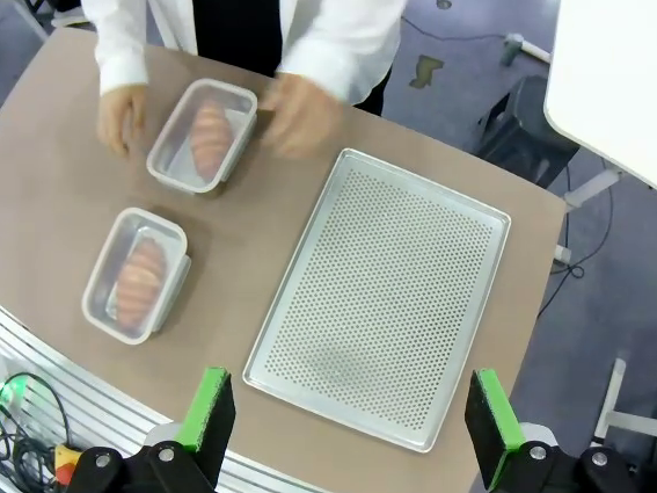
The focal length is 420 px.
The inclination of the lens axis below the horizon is 78 degrees.
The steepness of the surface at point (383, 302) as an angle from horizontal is 0 degrees.
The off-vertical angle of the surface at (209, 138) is 85 degrees.
